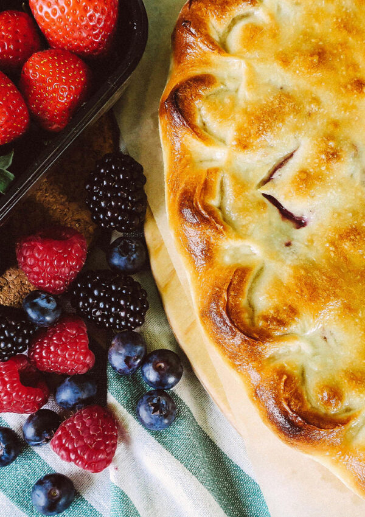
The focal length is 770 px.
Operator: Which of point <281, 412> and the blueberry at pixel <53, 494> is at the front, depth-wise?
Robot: point <281, 412>
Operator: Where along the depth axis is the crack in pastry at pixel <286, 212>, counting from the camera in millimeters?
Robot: roughly 261mm
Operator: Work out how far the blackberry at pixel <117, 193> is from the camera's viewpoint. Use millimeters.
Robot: roughly 284mm
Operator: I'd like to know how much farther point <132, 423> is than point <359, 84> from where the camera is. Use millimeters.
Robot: roughly 43mm
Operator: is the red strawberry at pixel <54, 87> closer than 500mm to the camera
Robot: yes
